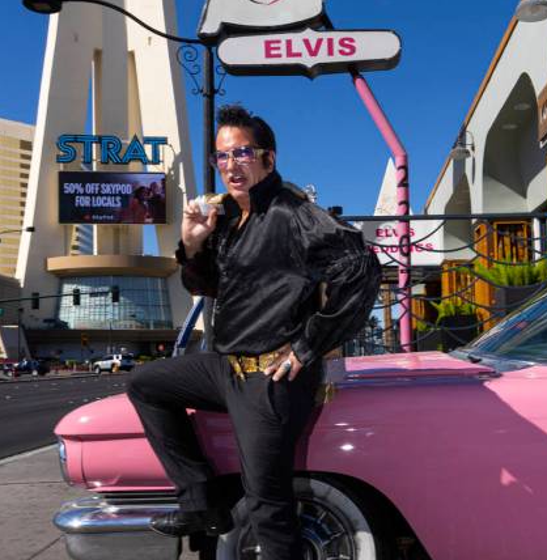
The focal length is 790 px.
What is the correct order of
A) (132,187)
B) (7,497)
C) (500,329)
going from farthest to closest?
(132,187)
(7,497)
(500,329)

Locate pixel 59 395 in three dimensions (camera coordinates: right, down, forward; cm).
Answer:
(-696, 377, 2575)

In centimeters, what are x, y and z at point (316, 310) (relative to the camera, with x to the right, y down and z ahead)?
(14, 10, 264)

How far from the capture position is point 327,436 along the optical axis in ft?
9.01

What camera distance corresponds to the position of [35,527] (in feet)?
17.1

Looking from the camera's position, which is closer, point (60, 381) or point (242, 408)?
point (242, 408)

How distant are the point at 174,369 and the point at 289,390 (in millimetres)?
464

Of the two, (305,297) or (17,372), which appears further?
(17,372)

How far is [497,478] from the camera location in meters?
2.69

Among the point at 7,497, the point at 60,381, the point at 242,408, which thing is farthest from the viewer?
the point at 60,381

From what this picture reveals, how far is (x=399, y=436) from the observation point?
2744 mm

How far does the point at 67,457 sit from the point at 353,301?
1.23 metres

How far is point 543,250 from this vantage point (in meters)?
10.7

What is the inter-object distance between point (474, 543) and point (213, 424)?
100 cm

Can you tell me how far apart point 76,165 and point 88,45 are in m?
12.2

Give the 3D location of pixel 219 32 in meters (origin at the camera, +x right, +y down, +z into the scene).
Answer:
(-0.65, -2.97, 9.53)

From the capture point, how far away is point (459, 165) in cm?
1754

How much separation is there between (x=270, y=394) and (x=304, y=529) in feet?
2.01

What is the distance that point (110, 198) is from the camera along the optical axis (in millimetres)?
74448

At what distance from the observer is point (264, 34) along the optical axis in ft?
29.1

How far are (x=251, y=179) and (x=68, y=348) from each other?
8009 cm

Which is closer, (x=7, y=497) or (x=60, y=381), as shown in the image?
(x=7, y=497)

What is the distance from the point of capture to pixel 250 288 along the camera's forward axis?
8.68 feet
